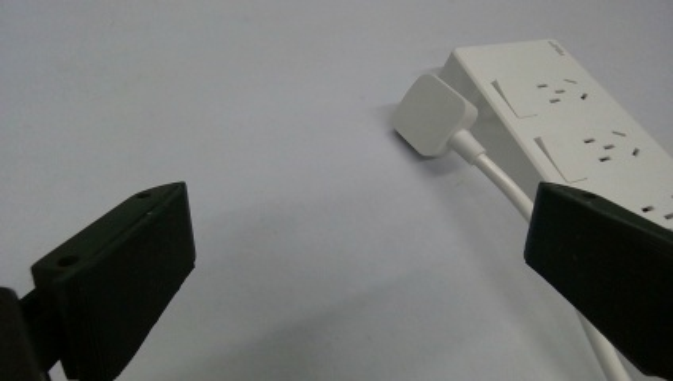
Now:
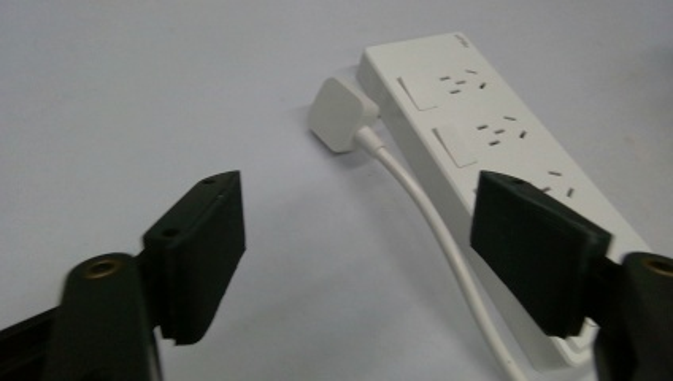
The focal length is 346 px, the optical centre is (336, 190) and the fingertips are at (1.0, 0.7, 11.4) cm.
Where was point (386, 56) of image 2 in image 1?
[477, 59]
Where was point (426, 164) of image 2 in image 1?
[525, 176]
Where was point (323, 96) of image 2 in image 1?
[413, 94]
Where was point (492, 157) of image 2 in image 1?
[604, 175]
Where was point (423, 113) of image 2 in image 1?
[522, 121]
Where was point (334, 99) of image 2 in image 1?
[427, 98]
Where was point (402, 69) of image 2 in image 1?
[495, 73]
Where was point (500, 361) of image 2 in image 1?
out of view
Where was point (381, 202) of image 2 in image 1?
[474, 215]
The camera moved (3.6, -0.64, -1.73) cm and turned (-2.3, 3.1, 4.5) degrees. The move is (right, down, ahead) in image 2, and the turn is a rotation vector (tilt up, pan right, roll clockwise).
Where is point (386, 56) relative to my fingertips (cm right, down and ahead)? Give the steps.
Same point in image 1: (477, 59)
Lens distortion: small
Without the rotation = (477, 59) rotated by (2.3, -3.1, -4.5) degrees = (447, 36)
Parallax in x = 447 − 386 = 61 px
Pixels from centre = 447 − 336 = 111 px
Depth = (focal length × move right − pixels from centre × move ahead) / parallax = (346 × 3.6 − 111 × (-1.73)) / 61 = (1245.6 − (-192.03)) / 61 = 1437.63 / 61 = 23.6 cm
Right of the camera = (x − centre x) × depth / focal length = (386 − 336) × 23.6 / 346 = 3.4 cm
Down from the camera = (y − centre y) × depth / focal length = (56 − 190) × 23.6 / 346 = -9.1 cm
From the fingertips = (right, down, depth) − fingertips = (3.4, -9.1, 23.6) − (1.0, 0.7, 11.4) = (2.4, -9.8, 12.2) cm
Would closing now pinch that exact spot? no
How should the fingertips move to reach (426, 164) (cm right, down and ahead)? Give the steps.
Same point in image 1: (525, 176)
Lens distortion: small
Without the rotation = (525, 176) rotated by (2.3, -3.1, -4.5) degrees = (500, 149)
Parallax in x = 500 − 426 = 74 px
Pixels from centre = 500 − 336 = 164 px
Depth = (focal length × move right − pixels from centre × move ahead) / parallax = (346 × 3.6 − 164 × (-1.73)) / 74 = (1245.6 − (-283.72)) / 74 = 1529.32 / 74 = 20.7 cm
Right of the camera = (x − centre x) × depth / focal length = (426 − 336) × 20.7 / 346 = 5.4 cm
Down from the camera = (y − centre y) × depth / focal length = (164 − 190) × 20.7 / 346 = -1.6 cm
From the fingertips = (right, down, depth) − fingertips = (5.4, -1.6, 20.7) − (1.0, 0.7, 11.4) = (4.4, -2.3, 9.3) cm
Would closing now pinch that exact spot? no
